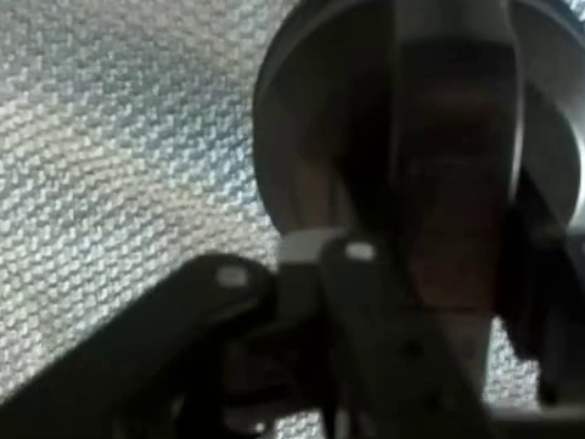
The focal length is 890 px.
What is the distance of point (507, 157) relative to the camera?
146 millimetres

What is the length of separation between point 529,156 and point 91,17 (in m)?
0.12

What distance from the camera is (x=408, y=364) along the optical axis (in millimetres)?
98

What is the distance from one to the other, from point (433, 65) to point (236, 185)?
0.11 m

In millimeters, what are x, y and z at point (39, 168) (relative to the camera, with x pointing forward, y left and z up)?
(244, 70, 14)

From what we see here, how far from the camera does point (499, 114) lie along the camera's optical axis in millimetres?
144

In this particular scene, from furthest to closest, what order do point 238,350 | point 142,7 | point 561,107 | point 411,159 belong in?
point 142,7, point 561,107, point 411,159, point 238,350

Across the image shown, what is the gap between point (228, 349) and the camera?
0.11 meters

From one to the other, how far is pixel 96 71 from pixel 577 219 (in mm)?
125

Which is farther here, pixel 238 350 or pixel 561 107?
pixel 561 107

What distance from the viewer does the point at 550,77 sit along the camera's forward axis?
169 millimetres

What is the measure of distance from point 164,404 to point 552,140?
9.9cm

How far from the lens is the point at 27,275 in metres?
0.26

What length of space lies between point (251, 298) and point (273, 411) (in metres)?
0.02

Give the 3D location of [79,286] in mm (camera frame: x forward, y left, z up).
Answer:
(265, 63, -20)

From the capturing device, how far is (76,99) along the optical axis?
0.23m

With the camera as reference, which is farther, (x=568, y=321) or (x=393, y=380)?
(x=568, y=321)

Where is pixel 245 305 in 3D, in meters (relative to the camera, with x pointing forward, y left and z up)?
(0.116, 0.006, -0.011)

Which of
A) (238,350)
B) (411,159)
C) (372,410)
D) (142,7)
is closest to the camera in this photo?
(372,410)

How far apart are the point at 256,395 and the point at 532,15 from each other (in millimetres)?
92

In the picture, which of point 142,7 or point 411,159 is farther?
point 142,7

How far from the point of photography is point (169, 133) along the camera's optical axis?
238mm

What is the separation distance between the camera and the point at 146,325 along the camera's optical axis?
11.1 centimetres
